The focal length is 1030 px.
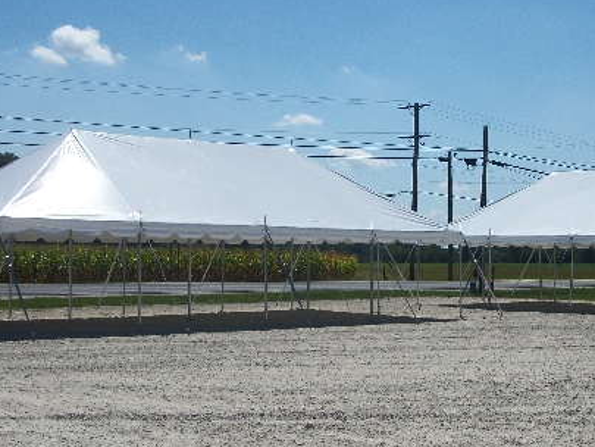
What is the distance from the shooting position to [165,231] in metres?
16.3

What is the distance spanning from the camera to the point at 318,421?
8.11 m

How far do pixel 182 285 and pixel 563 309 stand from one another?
50.8 feet

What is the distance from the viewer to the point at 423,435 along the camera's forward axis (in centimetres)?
750

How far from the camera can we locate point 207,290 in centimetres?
3204

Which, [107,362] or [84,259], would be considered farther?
[84,259]

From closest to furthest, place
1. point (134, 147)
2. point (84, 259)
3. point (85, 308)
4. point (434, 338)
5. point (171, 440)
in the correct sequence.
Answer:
1. point (171, 440)
2. point (434, 338)
3. point (134, 147)
4. point (85, 308)
5. point (84, 259)

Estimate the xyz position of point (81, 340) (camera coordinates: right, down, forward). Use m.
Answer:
(-3.16, 1.71, 15.10)

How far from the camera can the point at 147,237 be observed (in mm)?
16368

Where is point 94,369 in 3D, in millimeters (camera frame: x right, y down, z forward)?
(-2258, 1629, 11512)

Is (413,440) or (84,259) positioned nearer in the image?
(413,440)

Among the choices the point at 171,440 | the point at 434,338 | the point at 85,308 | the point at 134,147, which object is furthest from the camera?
the point at 85,308

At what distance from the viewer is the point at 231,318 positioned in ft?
65.4

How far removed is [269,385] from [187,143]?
34.4ft

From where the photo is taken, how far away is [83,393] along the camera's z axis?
9.61m

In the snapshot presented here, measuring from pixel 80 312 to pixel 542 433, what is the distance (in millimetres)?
15093

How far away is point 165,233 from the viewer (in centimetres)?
1635

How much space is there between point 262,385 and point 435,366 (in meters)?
2.66

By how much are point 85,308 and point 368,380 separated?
13.3m

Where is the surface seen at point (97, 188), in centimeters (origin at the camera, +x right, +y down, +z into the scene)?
(-325, -56, 1677)

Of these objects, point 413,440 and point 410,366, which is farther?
point 410,366

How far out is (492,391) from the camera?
9870 millimetres

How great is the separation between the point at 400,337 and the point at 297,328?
2.33m
